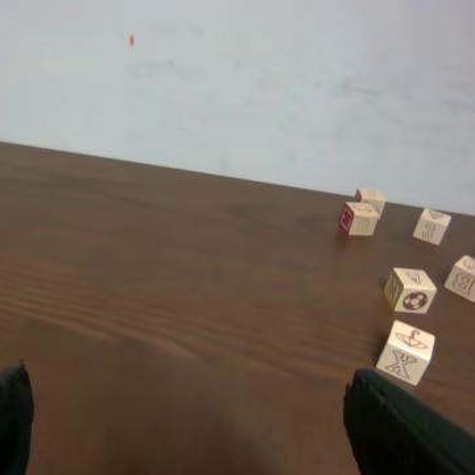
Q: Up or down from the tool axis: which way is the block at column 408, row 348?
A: Move down.
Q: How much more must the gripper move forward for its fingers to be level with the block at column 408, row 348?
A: 17.0 cm from the fingertips.
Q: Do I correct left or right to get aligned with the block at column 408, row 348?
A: For the block at column 408, row 348, it's right.
